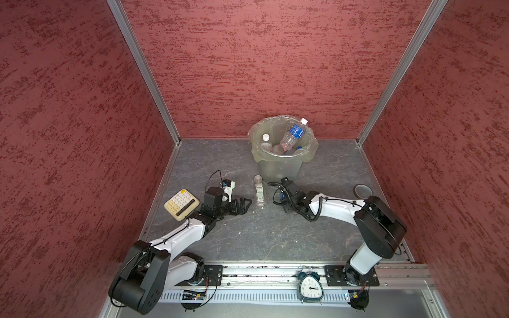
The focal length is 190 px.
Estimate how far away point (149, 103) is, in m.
0.984
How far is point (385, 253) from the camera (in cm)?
47.0
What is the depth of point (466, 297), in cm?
63.0
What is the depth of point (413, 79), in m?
0.850
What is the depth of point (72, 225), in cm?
57.8
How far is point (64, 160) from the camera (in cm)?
55.4
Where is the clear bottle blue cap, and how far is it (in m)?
(289, 153), 0.944 m
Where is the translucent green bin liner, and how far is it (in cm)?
(273, 139), 103.0 cm
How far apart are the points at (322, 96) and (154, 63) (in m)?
0.843
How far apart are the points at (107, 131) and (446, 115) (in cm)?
123.8
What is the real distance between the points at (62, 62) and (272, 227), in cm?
92.2
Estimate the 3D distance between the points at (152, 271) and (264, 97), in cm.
86.7
